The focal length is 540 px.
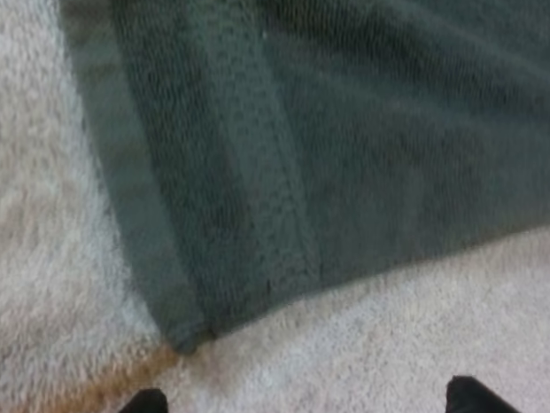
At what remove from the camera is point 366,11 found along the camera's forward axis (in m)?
0.226

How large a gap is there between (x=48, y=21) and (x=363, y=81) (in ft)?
0.400

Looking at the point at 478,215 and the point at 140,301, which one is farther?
the point at 478,215

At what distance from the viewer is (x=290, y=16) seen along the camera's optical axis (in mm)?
212

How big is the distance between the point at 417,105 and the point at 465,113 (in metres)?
0.029

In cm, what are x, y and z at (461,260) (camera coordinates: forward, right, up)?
(25.1, 8.7, -2.5)

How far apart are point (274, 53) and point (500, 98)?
124mm

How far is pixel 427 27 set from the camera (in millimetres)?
243

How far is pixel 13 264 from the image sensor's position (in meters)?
0.165

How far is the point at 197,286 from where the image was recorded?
7.39 inches

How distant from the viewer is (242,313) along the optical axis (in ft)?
0.641

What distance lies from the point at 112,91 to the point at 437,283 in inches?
6.25

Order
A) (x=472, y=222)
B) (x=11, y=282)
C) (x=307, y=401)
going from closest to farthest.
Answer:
(x=11, y=282) < (x=307, y=401) < (x=472, y=222)

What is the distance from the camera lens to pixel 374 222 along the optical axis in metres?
0.227

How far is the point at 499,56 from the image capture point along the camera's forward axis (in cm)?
26.6

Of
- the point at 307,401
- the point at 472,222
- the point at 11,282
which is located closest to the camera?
the point at 11,282

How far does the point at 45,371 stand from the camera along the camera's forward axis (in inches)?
6.54

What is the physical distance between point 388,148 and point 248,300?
0.293 feet

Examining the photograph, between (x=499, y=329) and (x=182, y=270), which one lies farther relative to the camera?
(x=499, y=329)

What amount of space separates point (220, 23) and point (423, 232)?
0.406 ft

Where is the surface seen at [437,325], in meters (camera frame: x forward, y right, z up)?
(0.242, 0.073, -0.054)

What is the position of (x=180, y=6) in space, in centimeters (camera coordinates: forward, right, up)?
(19.1, -3.3, 6.9)
